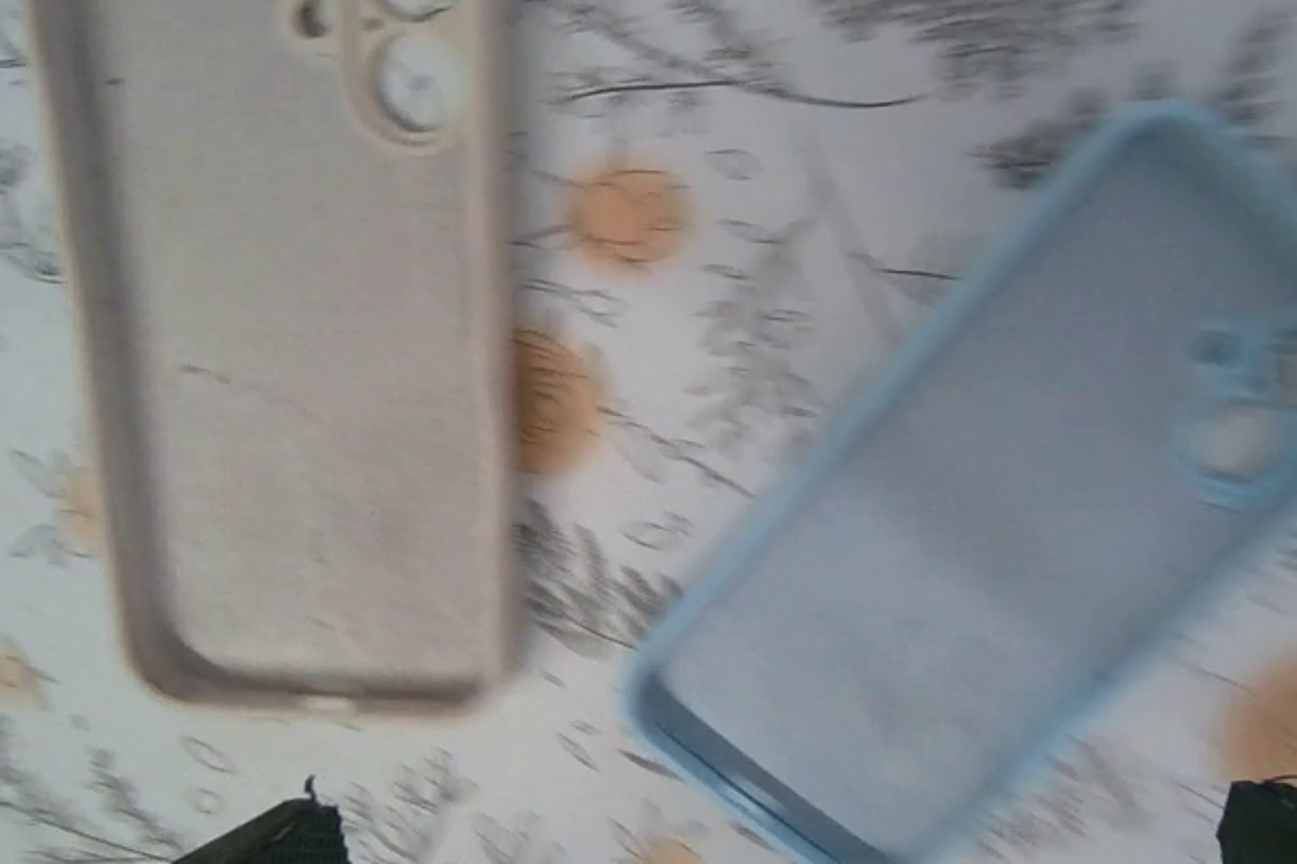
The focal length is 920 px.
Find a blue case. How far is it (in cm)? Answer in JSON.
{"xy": [1161, 361], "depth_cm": 17.0}
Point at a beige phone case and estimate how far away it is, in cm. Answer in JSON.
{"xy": [286, 212], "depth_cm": 16.5}
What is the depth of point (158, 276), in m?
0.168
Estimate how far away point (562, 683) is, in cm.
18.9
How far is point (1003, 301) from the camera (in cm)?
16.8
